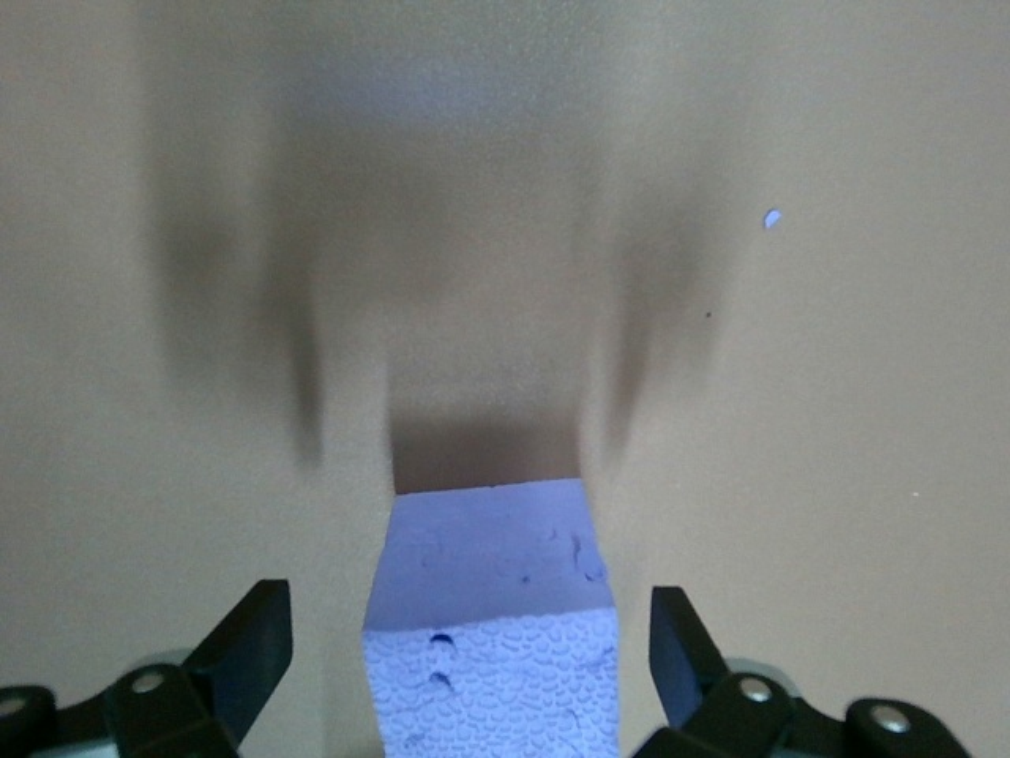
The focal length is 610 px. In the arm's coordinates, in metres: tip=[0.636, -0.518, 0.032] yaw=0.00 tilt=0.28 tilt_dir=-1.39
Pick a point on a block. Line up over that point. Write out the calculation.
Block: pixel (490, 638)
Going straight down, the gripper lands at: (471, 617)
Gap right in the image ≈ 0.005 m
Gap up in the image ≈ 0.018 m (measured parallel to the ground, though from here the point appears below the landing spot)
Image right, in the arm's axes = (cos(yaw), sin(yaw)) = (cos(0.00), sin(0.00)) = (1.000, 0.000)
Image up, in the arm's axes = (-sin(yaw), cos(yaw)) = (0.000, 1.000)
Move = gap right · image right + gap up · image up = 0.005 · (1.000, 0.000) + 0.018 · (0.000, 1.000) = (0.005, 0.018) m
New position = tip + move = (0.636, -0.518) + (0.005, 0.018) = (0.641, -0.500) m
Distance to move = √(0.005² + 0.018²) = 0.019 m
Lined up already (within 0.02 m)? 0.019 < 0.02, so yes
